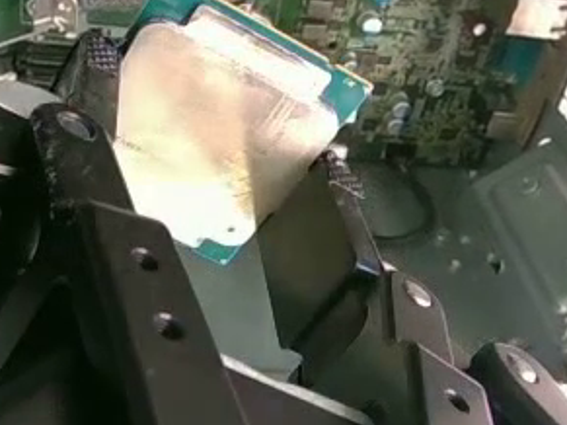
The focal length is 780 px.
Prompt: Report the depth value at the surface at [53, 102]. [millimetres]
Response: 121 millimetres

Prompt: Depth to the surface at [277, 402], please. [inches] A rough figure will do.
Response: 3 inches

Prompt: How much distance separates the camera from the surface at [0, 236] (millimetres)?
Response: 105 millimetres

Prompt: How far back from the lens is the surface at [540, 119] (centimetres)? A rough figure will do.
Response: 34 centimetres

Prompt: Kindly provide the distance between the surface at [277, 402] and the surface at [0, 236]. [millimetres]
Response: 46 millimetres

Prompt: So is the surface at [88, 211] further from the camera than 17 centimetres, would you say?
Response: no

